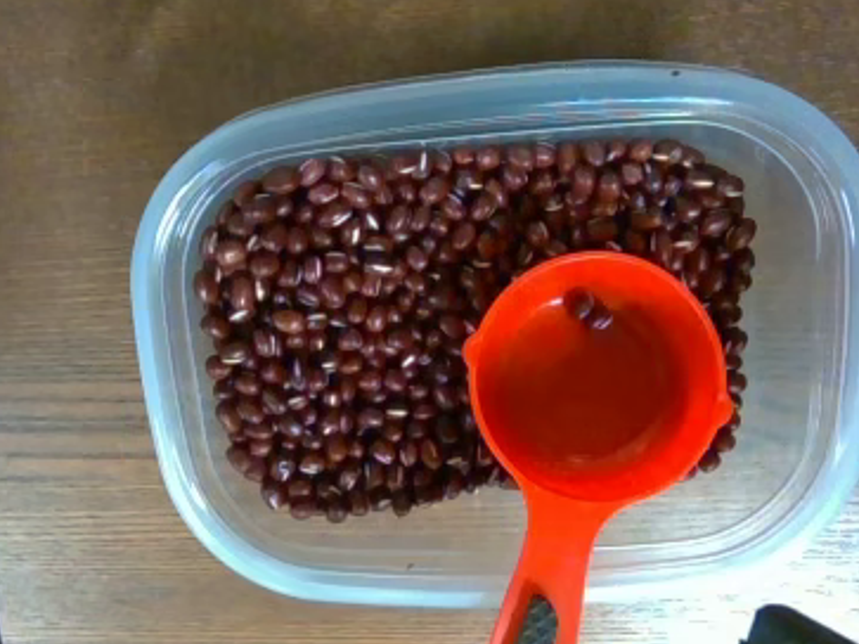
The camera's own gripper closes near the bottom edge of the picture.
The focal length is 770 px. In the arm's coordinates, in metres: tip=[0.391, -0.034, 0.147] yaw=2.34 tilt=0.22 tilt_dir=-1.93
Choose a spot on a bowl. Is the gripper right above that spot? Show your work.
Bowl: at (836, 252)
Where the gripper would land: (421, 400)
Error right in the picture ≈ 0.087 m
Error up in the picture ≈ 0.041 m
Picture right, in the arm's axes = (cos(yaw), sin(yaw)) = (cos(2.34), sin(2.34)) = (-0.696, 0.718)
Picture up, in the arm's axes = (-sin(yaw), cos(yaw)) = (-0.718, -0.696)
Move = error right * picture right + error up * picture up = 0.087 * (-0.696, 0.718) + 0.041 * (-0.718, -0.696) = (-0.090, 0.034) m
Goal = tip + move = (0.391, -0.034) + (-0.090, 0.034) = (0.301, 0.000) m
Distance to move = sqrt((-0.090)^2 + 0.034^2) = 0.096 m
Lined up (within 0.02 m)? 0.096 >= 0.02, so no
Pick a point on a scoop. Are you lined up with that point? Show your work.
Scoop: at (599, 401)
Where the gripper would land: (421, 400)
Error right in the picture ≈ 0.045 m
Error up in the picture ≈ 0.001 m
Picture right, in the arm's axes = (cos(yaw), sin(yaw)) = (cos(2.34), sin(2.34)) = (-0.696, 0.718)
Picture up, in the arm's axes = (-sin(yaw), cos(yaw)) = (-0.718, -0.696)
Move = error right * picture right + error up * picture up = 0.045 * (-0.696, 0.718) + 0.001 * (-0.718, -0.696) = (-0.032, 0.032) m
Goal = tip + move = (0.391, -0.034) + (-0.032, 0.032) = (0.359, -0.002) m
Distance to move = sqrt((-0.032)^2 + 0.032^2) = 0.045 m
Lined up (within 0.02 m)? 0.045 >= 0.02, so no
